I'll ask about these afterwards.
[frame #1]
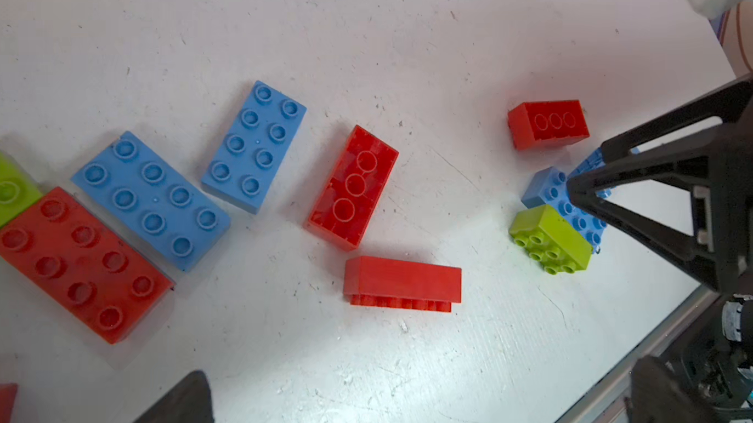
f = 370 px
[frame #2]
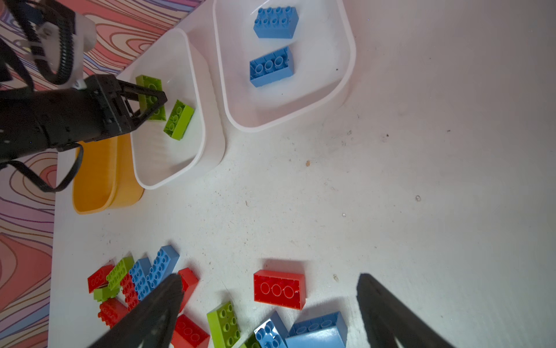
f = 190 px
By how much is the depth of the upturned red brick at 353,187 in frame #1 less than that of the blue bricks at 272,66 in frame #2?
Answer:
6.2 cm.
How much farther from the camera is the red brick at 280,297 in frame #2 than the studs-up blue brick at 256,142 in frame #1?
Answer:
3.8 cm.
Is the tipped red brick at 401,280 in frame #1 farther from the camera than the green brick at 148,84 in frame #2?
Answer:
No.
